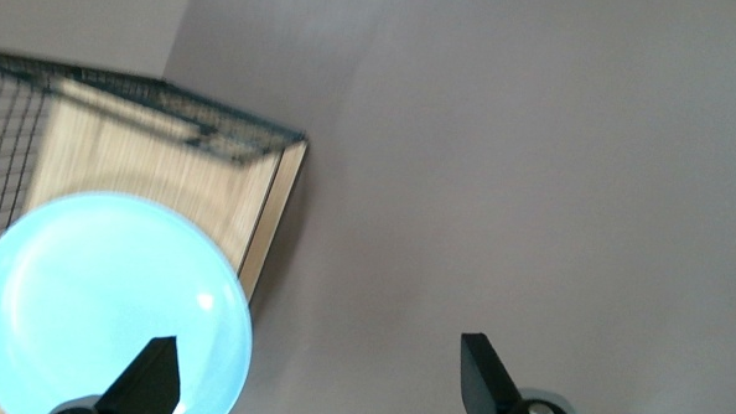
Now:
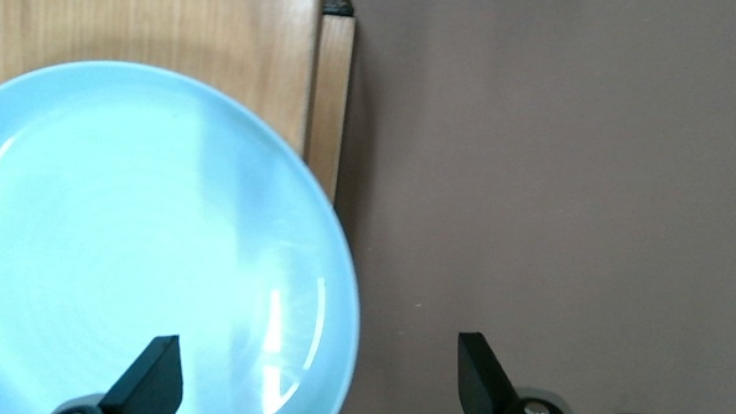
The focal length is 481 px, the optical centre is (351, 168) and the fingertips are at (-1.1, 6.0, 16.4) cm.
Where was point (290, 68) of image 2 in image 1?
[244, 218]
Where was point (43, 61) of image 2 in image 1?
[96, 182]
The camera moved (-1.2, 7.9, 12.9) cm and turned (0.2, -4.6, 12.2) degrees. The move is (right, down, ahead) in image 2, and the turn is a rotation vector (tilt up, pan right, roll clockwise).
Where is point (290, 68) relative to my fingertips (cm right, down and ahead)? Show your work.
In image 1: (244, 218)
Lens distortion: small
With the camera's turn undone = (244, 218) rotated by (-0.2, 4.6, -12.2) degrees = (296, 236)
Parallax in y = 236 - 68 = 168 px
Pixels from centre = 236 - 168 = 68 px
Depth = (focal length * move down - pixels from centre * move ahead) / parallax = (481 * 7.9 - 68 * 12.9) / 168 = (3799.9 - 877.2) / 168 = 2922.7 / 168 = 17.4 cm
Right of the camera = (x - centre x) * depth / focal length = (290 - 351) * 17.4 / 481 = -2.2 cm
Down from the camera = (y - centre y) * depth / focal length = (68 - 168) * 17.4 / 481 = -3.6 cm
From the fingertips = (right, down, depth) - fingertips = (-2.2, -3.6, 17.4) - (-1.1, 6.0, 16.4) = (-1.1, -9.6, 1.0) cm
Between the fingers? no
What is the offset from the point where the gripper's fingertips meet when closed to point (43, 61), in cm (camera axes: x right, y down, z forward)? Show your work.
In image 1: (96, 182)
Lens distortion: small
With the camera's turn undone = (96, 182) rotated by (-0.2, 4.6, -12.2) degrees = (152, 231)
Parallax in y = 231 - 61 = 170 px
Pixels from centre = 231 - 168 = 63 px
Depth = (focal length * move down - pixels from centre * move ahead) / parallax = (481 * 7.9 - 63 * 12.9) / 170 = (3799.9 - 812.7) / 170 = 2987.2 / 170 = 17.6 cm
Right of the camera ~ -11.4 cm
Down from the camera ~ -4.0 cm
From the fingertips = (right, down, depth) - fingertips = (-11.4, -4.0, 17.6) - (-1.1, 6.0, 16.4) = (-10.3, -10.0, 1.2) cm
Between the fingers? no
